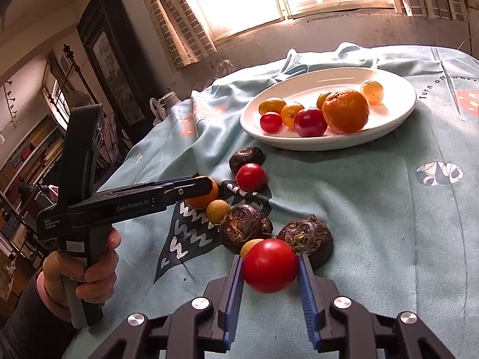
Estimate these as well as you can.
Is the small red tomato at (270, 265) less than 3 inches wide? Yes or no?
Answer: Yes
If the gripper picked up the small red tomato at (270, 265), would it bring it closer to the camera or farther from the camera to place it at the white plate at (304, 89)?
Answer: Farther
Could you check if the small red tomato at (270, 265) is to the left or right of the large orange at (346, 109) in this image?
Answer: Left
Okay, so there's the small red tomato at (270, 265). Is the large orange at (346, 109) farther from the camera than that, or closer?
Answer: Farther
Judging by the image, which way, down or up, should the small red tomato at (270, 265) go to reach the large orange at (346, 109)?
Answer: Up
Is the white plate at (304, 89) at a larger or smaller distance from the camera than the dark wrinkled fruit at (308, 236)? Say farther or closer.
Answer: Farther
Compared to the white plate at (304, 89), is the dark wrinkled fruit at (308, 236) down or up on screen?
Answer: Down
